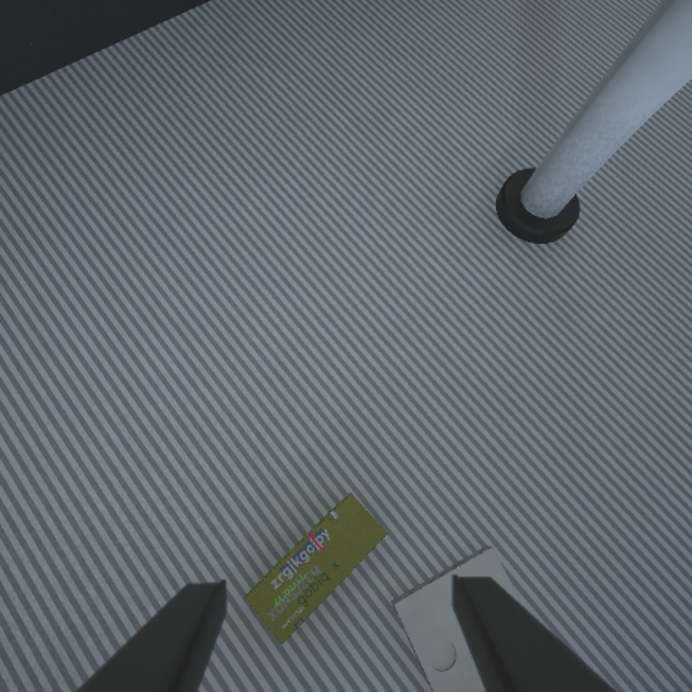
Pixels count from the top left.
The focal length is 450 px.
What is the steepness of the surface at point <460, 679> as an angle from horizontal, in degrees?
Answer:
around 0 deg
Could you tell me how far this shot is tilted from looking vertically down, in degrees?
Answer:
around 20 deg
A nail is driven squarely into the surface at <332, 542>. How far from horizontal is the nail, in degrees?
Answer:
around 90 deg
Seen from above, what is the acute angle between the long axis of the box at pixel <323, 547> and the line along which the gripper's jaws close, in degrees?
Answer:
around 42 deg
